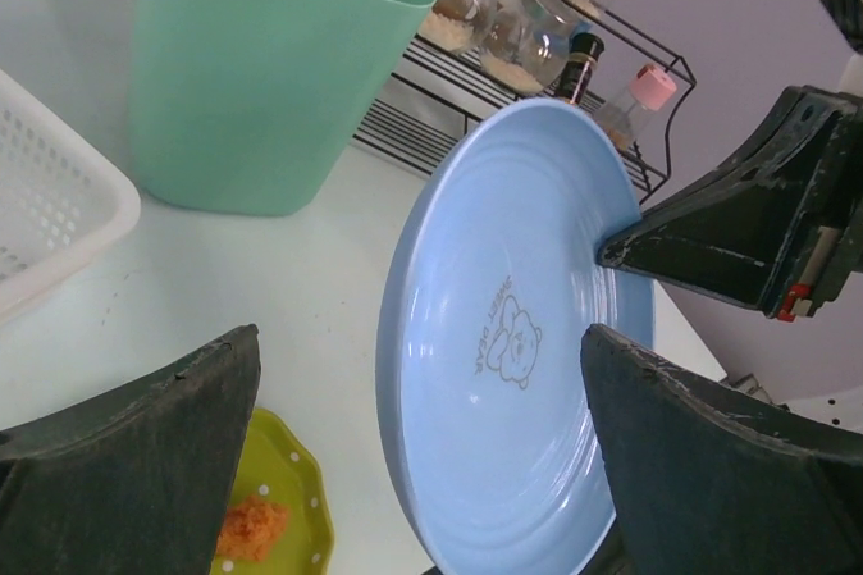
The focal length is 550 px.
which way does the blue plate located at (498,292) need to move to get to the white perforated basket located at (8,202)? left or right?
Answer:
left
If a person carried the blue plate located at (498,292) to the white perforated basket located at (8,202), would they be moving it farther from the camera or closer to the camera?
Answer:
farther
